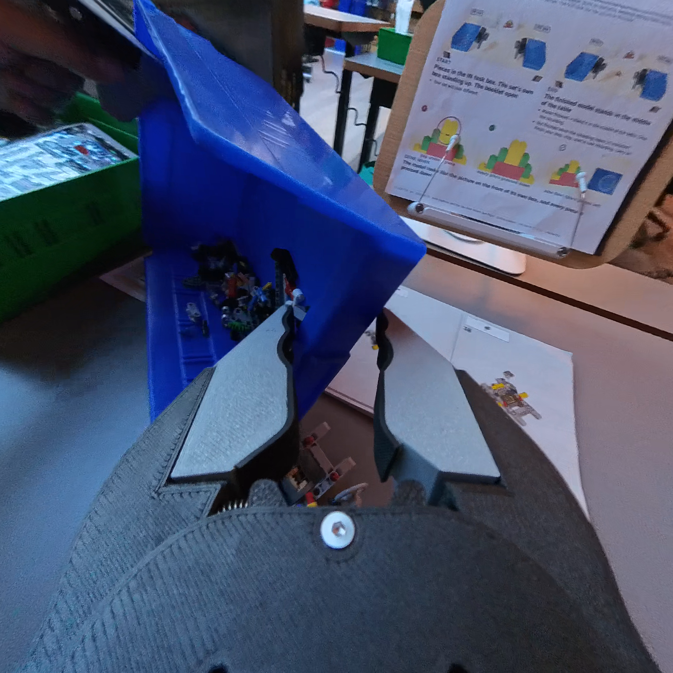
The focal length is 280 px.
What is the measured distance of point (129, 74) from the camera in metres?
0.213

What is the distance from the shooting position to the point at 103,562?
4.9cm

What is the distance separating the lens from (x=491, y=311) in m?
0.380

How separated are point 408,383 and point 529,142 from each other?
1.369ft

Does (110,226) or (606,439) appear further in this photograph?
(110,226)

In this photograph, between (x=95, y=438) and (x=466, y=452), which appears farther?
(x=95, y=438)

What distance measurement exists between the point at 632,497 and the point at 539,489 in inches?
12.20

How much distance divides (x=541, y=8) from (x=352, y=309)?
454 millimetres

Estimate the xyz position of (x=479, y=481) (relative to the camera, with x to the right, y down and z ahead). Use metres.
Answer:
(0.031, 0.032, 0.062)

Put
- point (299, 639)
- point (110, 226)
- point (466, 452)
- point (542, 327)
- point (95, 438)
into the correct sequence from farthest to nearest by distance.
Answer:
1. point (542, 327)
2. point (110, 226)
3. point (95, 438)
4. point (466, 452)
5. point (299, 639)

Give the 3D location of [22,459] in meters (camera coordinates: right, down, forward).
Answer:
(-0.226, 0.089, 0.203)

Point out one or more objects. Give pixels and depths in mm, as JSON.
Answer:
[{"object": "document stand", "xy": [400, 109], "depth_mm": 358}, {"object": "open booklet", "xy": [509, 364], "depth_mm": 321}]

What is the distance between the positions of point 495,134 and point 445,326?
0.805ft

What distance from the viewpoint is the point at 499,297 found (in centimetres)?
40.3

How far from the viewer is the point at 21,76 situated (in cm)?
19.4

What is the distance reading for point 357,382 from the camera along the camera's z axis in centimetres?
28.2

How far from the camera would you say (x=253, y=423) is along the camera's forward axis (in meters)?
0.074

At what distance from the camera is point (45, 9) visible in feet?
0.562
